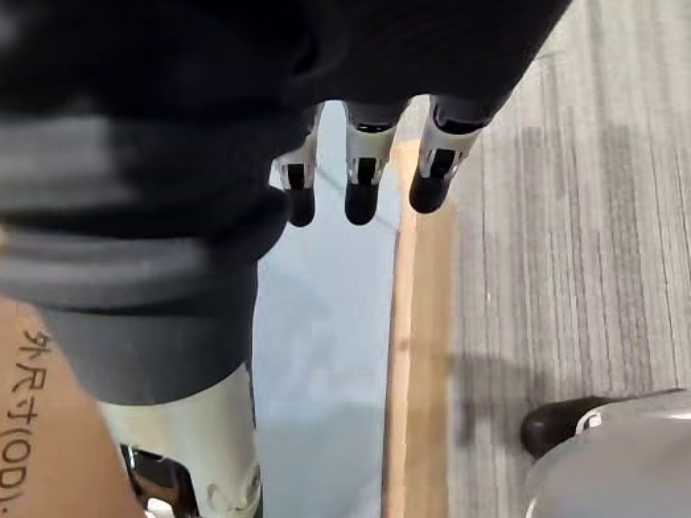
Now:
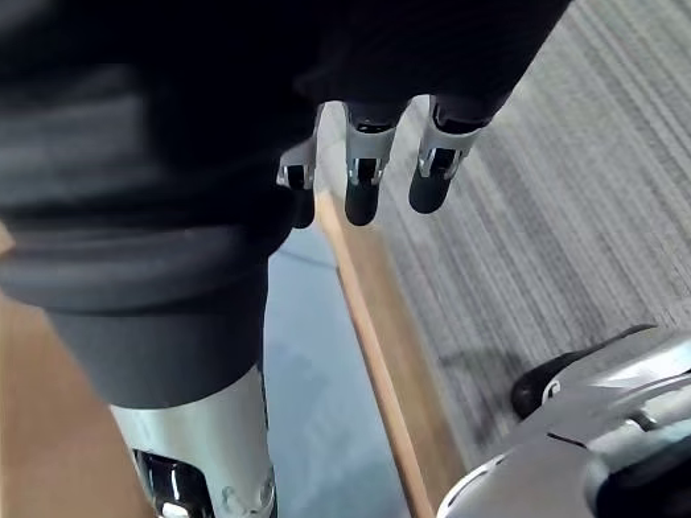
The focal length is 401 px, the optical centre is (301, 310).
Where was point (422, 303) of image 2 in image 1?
[468, 297]
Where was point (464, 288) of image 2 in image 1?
[519, 298]
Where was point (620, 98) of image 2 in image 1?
out of view
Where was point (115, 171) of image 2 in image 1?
on the gripper
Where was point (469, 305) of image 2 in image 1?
[517, 318]
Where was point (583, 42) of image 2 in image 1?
out of view
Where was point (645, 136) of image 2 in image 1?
out of view
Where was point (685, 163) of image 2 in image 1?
out of view
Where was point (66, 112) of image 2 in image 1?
on the gripper
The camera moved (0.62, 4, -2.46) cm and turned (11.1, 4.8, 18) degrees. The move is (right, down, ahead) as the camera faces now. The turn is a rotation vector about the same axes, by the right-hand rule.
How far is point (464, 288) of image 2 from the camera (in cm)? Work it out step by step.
In image 1: (519, 298)
Lens distortion: small
With the camera's turn undone = (519, 298) rotated by (-11.1, -4.8, -18) degrees = (475, 315)
Parallax in y = 315 - 288 = 27 px
Pixels from centre = 315 - 310 = 5 px
Depth = (focal length * move down - pixels from centre * move ahead) / parallax = (401 * 4 - 5 * (-2.46)) / 27 = (1604 - (-12.3)) / 27 = 1616.3 / 27 = 59.9 cm
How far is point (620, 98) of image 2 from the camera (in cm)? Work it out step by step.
In image 1: out of view, so can't triangulate
Estimated depth ~ 54.6 cm
